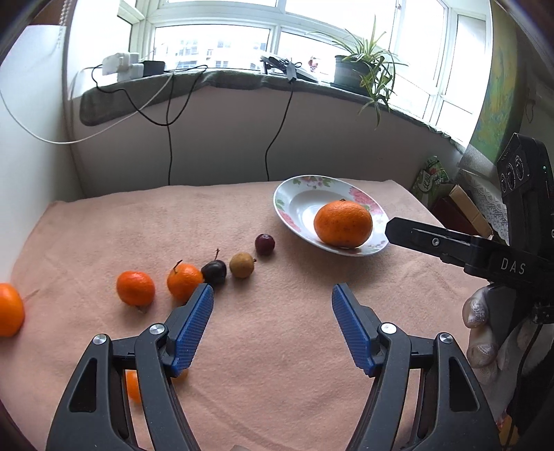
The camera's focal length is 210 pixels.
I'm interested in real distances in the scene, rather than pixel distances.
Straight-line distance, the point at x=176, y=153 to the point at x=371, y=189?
Approximately 44.2 centimetres.
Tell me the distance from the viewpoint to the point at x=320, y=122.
Approximately 48.1 centimetres.
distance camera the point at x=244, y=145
Approximately 46.2 centimetres.
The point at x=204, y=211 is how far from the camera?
Approximately 29.8 centimetres.
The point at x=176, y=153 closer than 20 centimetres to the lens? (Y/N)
N.
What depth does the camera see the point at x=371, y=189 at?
Approximately 43.7 centimetres.
